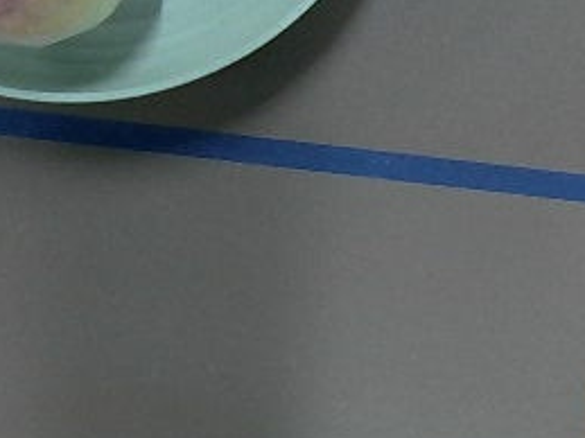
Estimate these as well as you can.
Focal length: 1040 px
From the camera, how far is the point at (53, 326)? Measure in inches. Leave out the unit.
15.5
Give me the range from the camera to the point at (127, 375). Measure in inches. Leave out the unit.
15.4
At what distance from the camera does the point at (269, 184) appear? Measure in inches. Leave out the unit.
15.2
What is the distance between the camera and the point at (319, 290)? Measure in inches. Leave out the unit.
15.2
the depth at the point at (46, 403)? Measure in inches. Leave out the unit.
15.5
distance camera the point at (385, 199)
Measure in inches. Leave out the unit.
15.1
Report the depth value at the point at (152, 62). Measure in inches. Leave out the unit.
14.7
